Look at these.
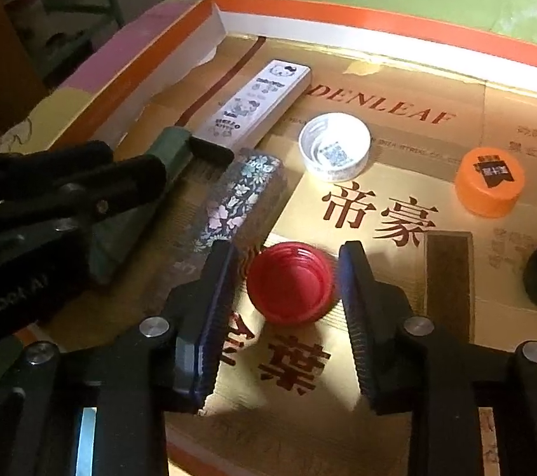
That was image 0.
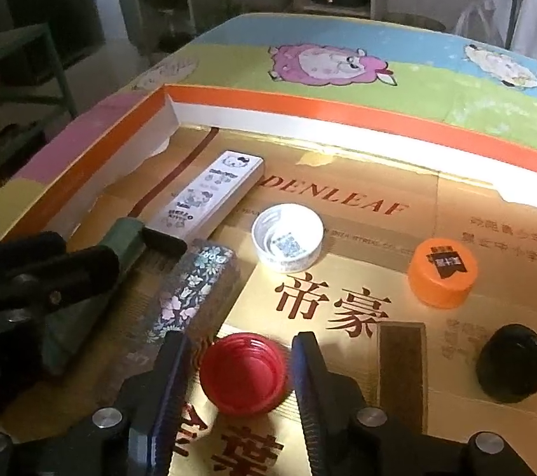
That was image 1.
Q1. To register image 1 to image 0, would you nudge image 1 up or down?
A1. up

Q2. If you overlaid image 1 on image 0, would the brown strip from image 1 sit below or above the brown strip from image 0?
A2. below

